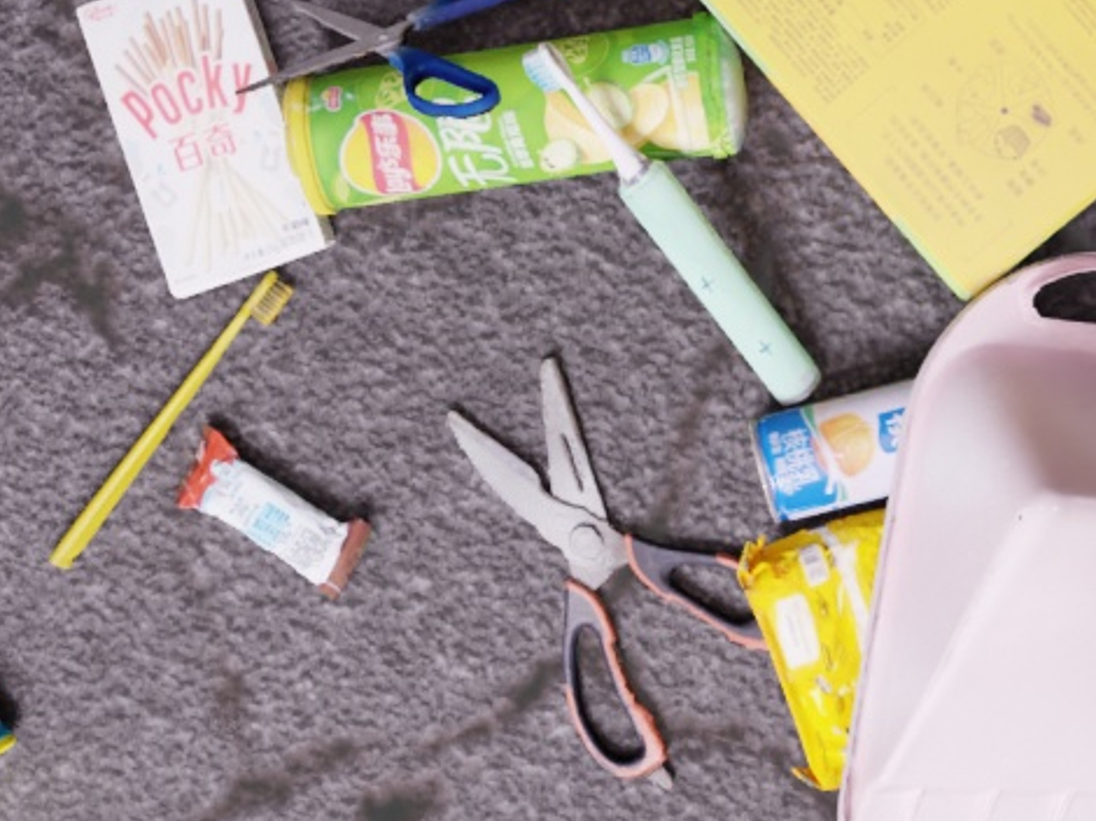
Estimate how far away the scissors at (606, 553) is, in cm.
107.8
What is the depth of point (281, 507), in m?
1.074
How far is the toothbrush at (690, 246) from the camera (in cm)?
101.9
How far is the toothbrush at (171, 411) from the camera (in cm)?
109.7
